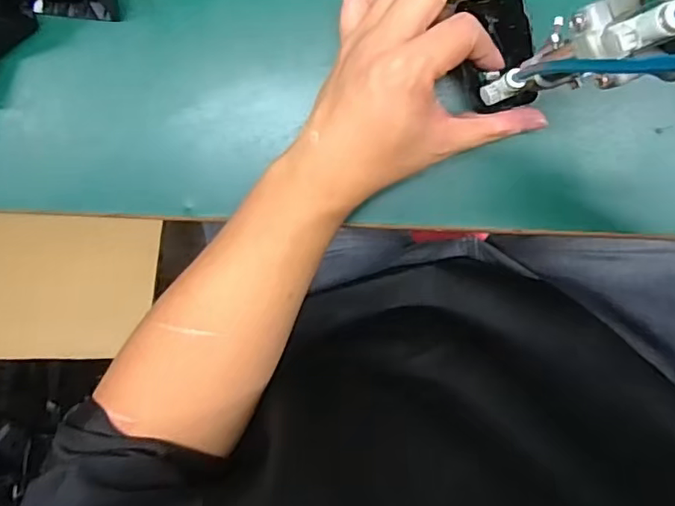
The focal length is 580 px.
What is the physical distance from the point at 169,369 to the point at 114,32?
233 mm

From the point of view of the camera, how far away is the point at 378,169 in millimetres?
347

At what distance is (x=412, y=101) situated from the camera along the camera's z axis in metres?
0.315

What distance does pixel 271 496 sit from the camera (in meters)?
0.301

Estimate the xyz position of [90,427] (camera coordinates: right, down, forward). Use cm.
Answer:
(-14.6, 9.9, 35.5)

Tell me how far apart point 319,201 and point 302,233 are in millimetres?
23

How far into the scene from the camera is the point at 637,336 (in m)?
0.509

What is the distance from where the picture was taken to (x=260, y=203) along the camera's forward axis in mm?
362

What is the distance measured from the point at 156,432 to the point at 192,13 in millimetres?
271

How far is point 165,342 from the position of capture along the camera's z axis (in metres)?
0.362

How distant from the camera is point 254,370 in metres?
0.378

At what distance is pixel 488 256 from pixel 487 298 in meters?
0.129

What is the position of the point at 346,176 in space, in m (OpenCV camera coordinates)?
(0.005, -0.048, 0.347)

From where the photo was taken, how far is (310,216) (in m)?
0.355

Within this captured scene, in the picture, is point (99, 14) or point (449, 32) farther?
point (99, 14)

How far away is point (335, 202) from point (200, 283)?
99 mm

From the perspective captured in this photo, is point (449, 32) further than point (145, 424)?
No

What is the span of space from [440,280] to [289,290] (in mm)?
144

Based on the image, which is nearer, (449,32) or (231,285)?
(449,32)

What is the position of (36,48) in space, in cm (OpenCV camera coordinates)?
(-22.2, -15.1, 39.4)

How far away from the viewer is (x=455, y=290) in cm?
44.9
